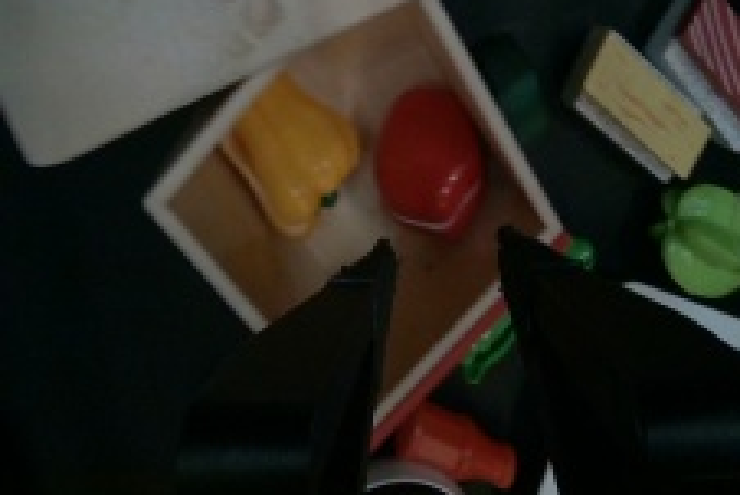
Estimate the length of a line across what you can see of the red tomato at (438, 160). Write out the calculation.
Real span: about 5.1 cm
Edges: (374, 160), (482, 160)
Apparent span = 482 - 374 = 108 px
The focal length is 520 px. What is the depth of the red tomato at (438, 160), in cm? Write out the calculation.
Depth = focal length * real span / apparent span = 520 * 5.1 / 108 = 24.6 cm
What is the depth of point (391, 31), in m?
0.26
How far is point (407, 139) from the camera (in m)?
0.24
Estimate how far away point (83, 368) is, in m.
0.28
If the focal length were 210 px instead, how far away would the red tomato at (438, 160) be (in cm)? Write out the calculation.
Depth = focal length * real span / apparent span = 210 * 5.1 / 108 = 9.9 cm
